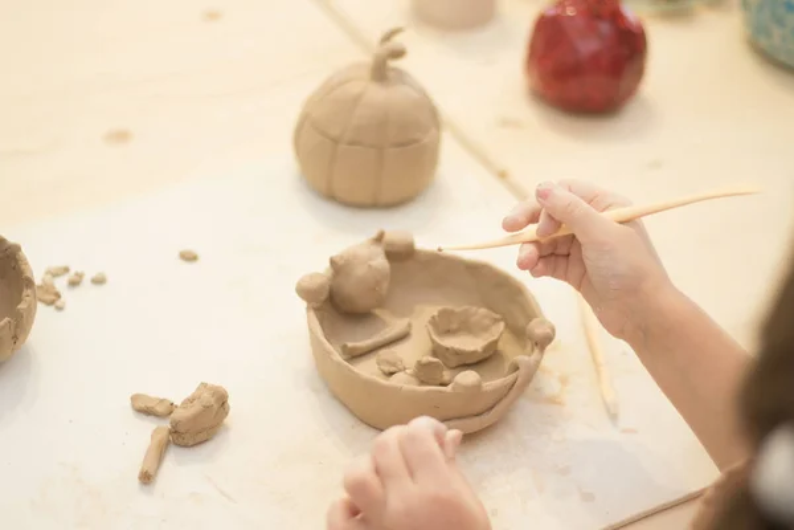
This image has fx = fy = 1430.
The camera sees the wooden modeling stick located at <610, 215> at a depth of 72.3 cm.
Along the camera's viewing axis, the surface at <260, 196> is 89.4 cm out.
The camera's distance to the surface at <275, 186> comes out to 90.4 cm.
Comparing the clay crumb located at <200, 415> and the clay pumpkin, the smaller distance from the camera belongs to the clay crumb.
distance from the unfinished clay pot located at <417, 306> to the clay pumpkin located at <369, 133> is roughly 11.4 cm
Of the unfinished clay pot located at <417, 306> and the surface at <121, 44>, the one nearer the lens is the unfinished clay pot located at <417, 306>.
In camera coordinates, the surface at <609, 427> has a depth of 75.2 cm.
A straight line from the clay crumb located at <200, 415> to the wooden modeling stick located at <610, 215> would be 23.0 cm long.
